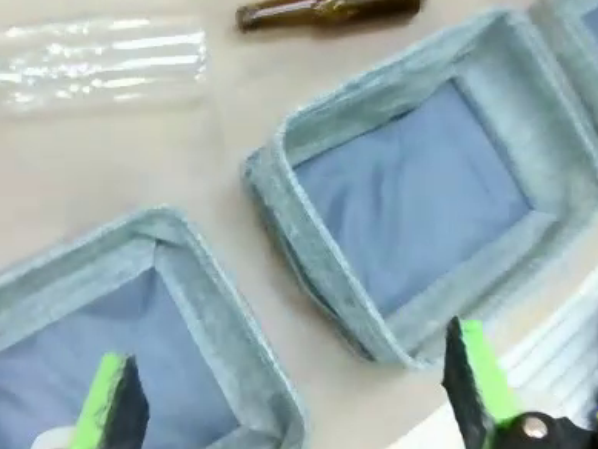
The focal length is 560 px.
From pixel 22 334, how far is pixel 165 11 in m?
0.339

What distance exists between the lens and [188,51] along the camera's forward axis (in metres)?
0.517

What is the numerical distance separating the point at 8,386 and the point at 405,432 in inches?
13.71

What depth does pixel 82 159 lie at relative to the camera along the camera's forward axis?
474 mm

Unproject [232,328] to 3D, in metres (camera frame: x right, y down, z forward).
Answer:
(-0.054, 0.086, 0.452)

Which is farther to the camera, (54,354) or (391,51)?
(391,51)

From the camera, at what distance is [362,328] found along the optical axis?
1.377 ft

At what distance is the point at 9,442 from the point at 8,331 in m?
0.095

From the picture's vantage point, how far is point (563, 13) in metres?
0.523

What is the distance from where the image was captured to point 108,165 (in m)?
0.478

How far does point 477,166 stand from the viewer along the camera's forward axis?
0.547 metres

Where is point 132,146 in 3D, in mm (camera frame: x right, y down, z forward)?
(-150, -70, 487)

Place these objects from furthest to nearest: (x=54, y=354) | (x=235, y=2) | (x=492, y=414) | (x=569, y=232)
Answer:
(x=235, y=2) > (x=569, y=232) > (x=54, y=354) > (x=492, y=414)

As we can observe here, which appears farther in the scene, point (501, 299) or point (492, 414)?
point (501, 299)

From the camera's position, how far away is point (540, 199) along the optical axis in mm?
544

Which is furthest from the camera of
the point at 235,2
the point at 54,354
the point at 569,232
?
the point at 235,2

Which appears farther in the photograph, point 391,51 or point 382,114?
point 391,51

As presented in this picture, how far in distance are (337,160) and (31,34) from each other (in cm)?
32.8

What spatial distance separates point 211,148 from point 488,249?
0.283m

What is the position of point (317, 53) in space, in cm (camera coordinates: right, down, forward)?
(2.0, -17.3, 54.6)

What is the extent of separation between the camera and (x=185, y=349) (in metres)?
0.450

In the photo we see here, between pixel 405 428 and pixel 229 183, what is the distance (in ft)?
0.895

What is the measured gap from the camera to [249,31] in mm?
514
